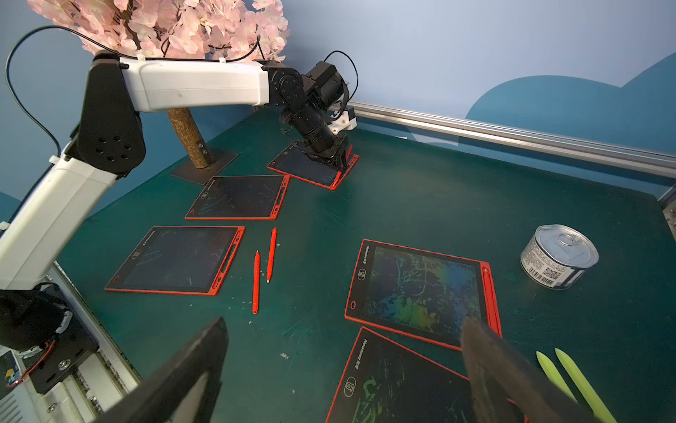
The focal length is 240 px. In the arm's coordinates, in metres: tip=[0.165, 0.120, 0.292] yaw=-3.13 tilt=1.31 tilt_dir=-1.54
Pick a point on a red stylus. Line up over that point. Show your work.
Red stylus: at (273, 240)
Going straight down, the gripper lands: below the image
Error right in the image: about -0.163 m
Error up in the image: about 0.278 m
Image right, in the arm's axes = (cos(yaw), sin(yaw)) = (cos(-3.13), sin(-3.13)) = (-1.000, -0.012)
Image up, in the arm's axes = (-sin(yaw), cos(yaw)) = (0.012, -1.000)
Move = error right * image right + error up * image up = -0.163 * (-1.000, -0.012) + 0.278 * (0.012, -1.000) = (0.166, -0.276) m
Goal = tip + move = (0.165, 0.120) + (0.166, -0.276) = (0.331, -0.156) m
Distance to move = sqrt(0.166^2 + (-0.276)^2) = 0.322 m
Lined up already (within 0.02 m)? 0.322 >= 0.02, so no
